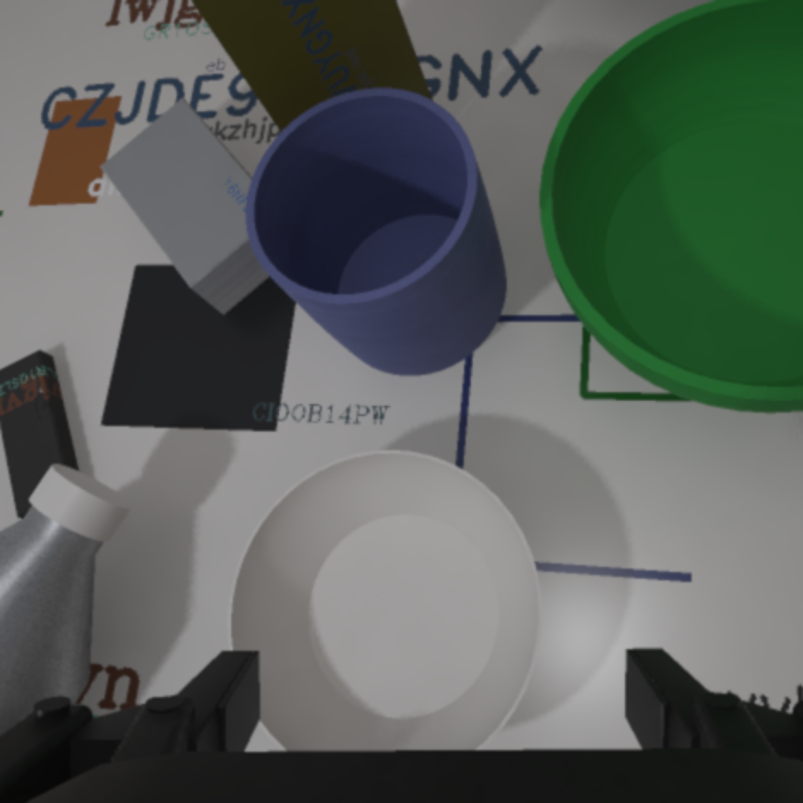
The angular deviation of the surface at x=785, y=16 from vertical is 3°.
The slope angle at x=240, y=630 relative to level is 68°.
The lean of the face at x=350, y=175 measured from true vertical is 1°.
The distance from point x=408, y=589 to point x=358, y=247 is 0.135 meters.
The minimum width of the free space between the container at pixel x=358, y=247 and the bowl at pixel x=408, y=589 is 0.034 meters.
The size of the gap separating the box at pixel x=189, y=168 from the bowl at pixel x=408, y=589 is 0.092 meters.
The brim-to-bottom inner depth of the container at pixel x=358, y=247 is 0.068 meters.
